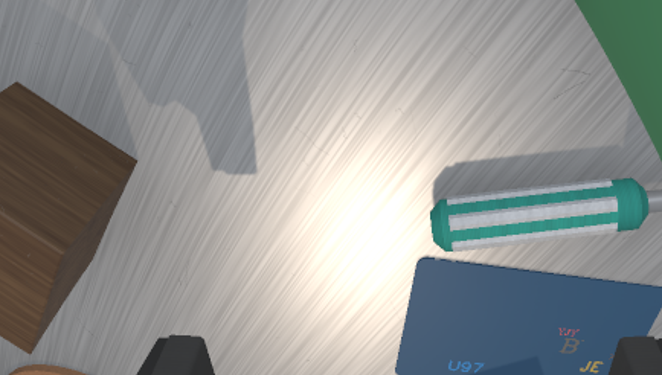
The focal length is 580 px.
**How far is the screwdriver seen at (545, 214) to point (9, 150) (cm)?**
~14.1cm

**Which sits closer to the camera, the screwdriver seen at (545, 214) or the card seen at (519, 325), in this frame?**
the screwdriver

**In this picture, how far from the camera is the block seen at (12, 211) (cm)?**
~12.5cm

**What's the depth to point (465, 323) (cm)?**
~18.0cm

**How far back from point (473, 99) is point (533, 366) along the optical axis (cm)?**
~4.3cm

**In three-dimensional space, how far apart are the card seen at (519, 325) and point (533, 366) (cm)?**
~2.2cm

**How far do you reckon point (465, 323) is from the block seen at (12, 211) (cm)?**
~13.9cm

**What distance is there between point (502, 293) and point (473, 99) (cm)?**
~6.5cm

